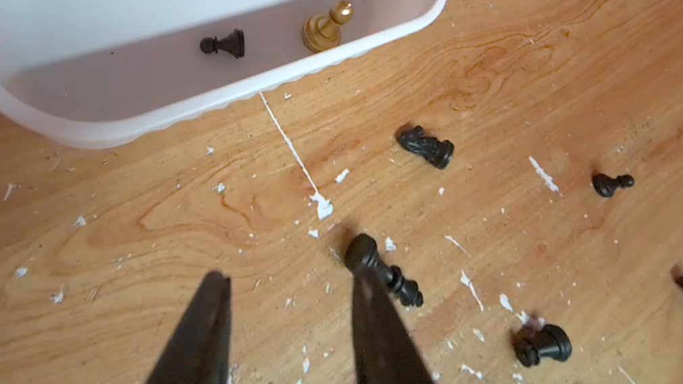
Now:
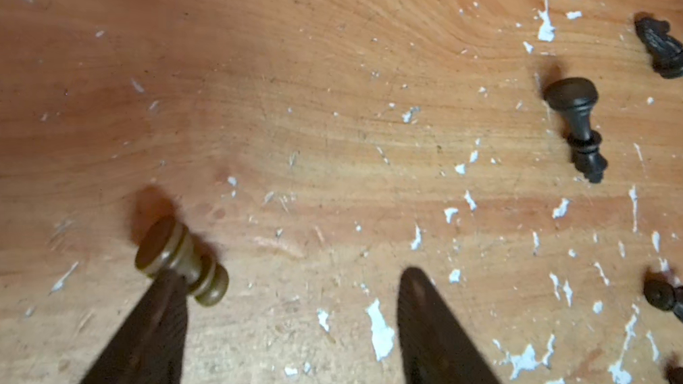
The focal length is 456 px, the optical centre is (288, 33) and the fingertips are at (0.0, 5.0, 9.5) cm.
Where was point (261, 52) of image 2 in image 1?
out of view
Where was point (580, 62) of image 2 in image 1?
[366, 209]
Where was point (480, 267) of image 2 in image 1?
out of view
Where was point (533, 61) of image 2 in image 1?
[324, 241]
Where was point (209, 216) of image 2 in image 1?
out of view
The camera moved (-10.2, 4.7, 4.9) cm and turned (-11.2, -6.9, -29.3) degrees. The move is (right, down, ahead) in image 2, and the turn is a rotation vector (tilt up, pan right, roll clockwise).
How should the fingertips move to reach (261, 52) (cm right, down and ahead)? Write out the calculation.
In image 1: out of view, so can't triangulate
Depth by eye ~ 15.3 cm
Right of the camera = (x - centre x) * depth / focal length = (261 - 288) * 15.3 / 456 = -0.9 cm
Down from the camera = (y - centre y) * depth / focal length = (52 - 33) * 15.3 / 456 = 0.6 cm
From the fingertips = (right, down, depth) - fingertips = (-0.9, 0.6, 15.3) - (0.0, 5.0, 9.5) = (-0.9, -4.4, 5.8) cm
If I closed now, would that point be between the fingertips? no
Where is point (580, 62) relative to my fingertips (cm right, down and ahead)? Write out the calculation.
In image 1: (366, 209)
Lens distortion: small
With the camera's turn undone = (366, 209) rotated by (11.2, 6.9, 29.3) degrees = (344, 146)
Shift in x = 344 - 580 = -236 px
Pixels from centre = 344 - 288 = 56 px
Depth = (focal length * move right - pixels from centre * move ahead) / shift = (456 * (-10.2) - 56 * 4.9) / (-236) = (-4651.2 - 274.4) / (-236) = -4925.6 / (-236) = 20.9 cm
Right of the camera = (x - centre x) * depth / focal length = (580 - 288) * 20.9 / 456 = 13.4 cm
Down from the camera = (y - centre y) * depth / focal length = (62 - 33) * 20.9 / 456 = 1.3 cm
From the fingertips = (right, down, depth) - fingertips = (13.4, 1.3, 20.9) - (0.0, 5.0, 9.5) = (13.4, -3.7, 11.4) cm
If I closed now, would that point be between the fingertips? no
